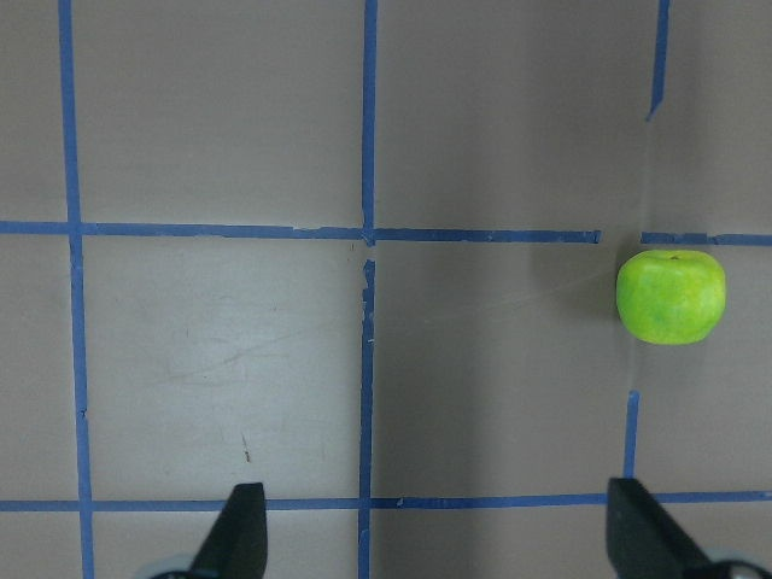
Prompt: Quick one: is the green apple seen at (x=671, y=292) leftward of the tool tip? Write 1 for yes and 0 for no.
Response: 0

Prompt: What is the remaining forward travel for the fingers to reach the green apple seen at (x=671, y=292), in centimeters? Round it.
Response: Approximately 26 cm.

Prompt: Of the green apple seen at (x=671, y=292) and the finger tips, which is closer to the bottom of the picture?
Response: The finger tips.

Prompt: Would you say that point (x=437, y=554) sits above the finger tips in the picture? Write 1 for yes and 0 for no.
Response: 0.

